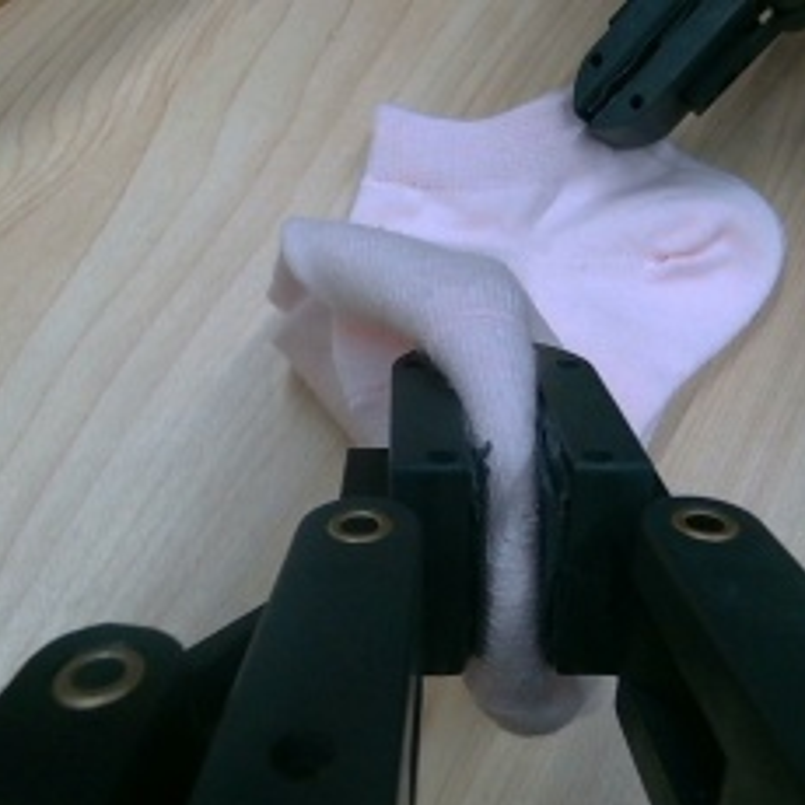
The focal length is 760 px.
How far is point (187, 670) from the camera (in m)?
0.06
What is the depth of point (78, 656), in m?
0.06
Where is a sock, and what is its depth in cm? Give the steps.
Location: (638, 243)
Edge pixels: (436, 116), (728, 339)
Apparent size = sqrt((728 - 436)**2 + (339 - 116)**2) = 367 px
Real size ~ 8.8 cm
Depth = focal length * real size / apparent size = 760 * 8.8 / 367 = 18.2 cm
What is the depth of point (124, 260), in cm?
17.5
